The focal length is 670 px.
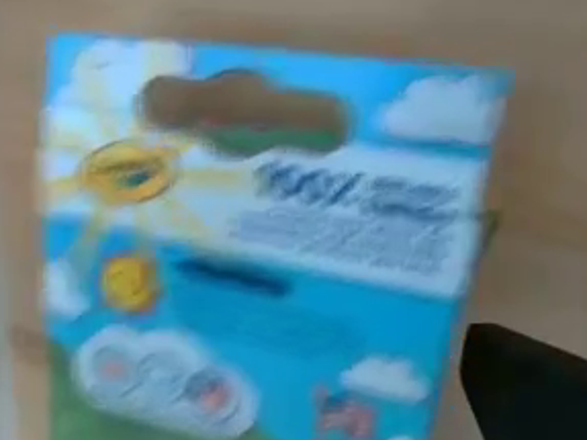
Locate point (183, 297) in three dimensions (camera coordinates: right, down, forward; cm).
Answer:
(-1.9, 1.3, 11.1)

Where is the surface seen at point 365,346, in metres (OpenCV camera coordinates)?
(0.010, 0.019, 0.105)

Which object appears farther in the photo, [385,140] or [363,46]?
[363,46]

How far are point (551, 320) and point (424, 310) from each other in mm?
37

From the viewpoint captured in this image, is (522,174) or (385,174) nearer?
(385,174)

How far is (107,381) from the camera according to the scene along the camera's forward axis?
0.399 ft

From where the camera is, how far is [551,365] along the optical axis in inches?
3.76

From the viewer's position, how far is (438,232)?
0.318 feet

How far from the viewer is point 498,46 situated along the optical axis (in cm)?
11.5

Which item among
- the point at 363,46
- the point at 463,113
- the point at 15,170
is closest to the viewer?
the point at 463,113

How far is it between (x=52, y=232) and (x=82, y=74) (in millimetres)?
29

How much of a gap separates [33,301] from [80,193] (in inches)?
2.44

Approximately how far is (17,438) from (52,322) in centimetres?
7.9

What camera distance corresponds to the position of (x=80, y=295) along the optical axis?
4.61 inches

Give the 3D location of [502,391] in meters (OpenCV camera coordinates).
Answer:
(0.030, 0.025, 0.104)

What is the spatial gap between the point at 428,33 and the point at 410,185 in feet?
0.111

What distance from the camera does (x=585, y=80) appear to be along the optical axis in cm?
11.3

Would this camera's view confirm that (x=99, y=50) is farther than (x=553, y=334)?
No

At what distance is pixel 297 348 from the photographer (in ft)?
0.353

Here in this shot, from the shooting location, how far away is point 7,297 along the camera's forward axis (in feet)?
0.529

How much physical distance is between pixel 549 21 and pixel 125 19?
74 mm

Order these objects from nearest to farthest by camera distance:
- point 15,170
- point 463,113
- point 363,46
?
point 463,113 → point 363,46 → point 15,170

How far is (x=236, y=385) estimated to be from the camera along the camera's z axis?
0.372 feet
